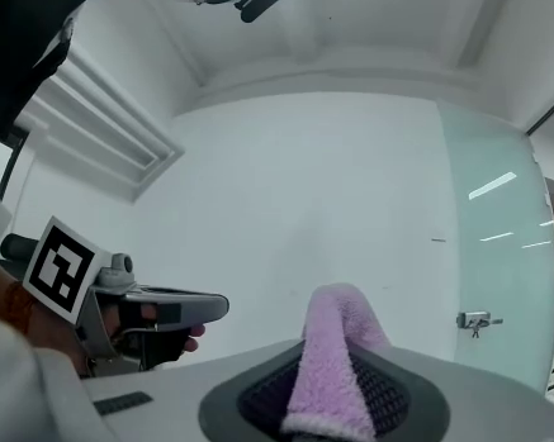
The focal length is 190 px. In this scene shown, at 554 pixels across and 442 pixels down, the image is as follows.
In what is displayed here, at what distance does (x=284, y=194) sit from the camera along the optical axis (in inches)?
44.71

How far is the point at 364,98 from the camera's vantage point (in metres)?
1.162

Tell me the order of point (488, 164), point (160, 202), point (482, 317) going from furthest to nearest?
point (160, 202), point (488, 164), point (482, 317)

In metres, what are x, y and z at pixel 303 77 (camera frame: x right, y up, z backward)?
(0.184, 1.369, -1.642)

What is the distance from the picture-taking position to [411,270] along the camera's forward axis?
0.769m

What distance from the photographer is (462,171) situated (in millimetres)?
755

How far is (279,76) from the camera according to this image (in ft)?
5.725

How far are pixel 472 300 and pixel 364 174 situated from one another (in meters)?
0.898

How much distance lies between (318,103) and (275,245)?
1037 millimetres

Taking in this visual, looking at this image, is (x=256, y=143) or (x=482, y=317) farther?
(x=256, y=143)

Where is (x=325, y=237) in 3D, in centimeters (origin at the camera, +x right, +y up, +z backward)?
(25.0, -8.5, -98.0)

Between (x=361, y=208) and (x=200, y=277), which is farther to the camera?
(x=200, y=277)

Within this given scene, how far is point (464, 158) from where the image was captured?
0.759 meters

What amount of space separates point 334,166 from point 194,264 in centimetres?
106.1

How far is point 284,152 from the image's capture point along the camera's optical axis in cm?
122.2

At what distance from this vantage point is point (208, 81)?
7.099 feet

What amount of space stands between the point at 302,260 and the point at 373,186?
561 millimetres

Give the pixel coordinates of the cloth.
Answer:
[325, 380]
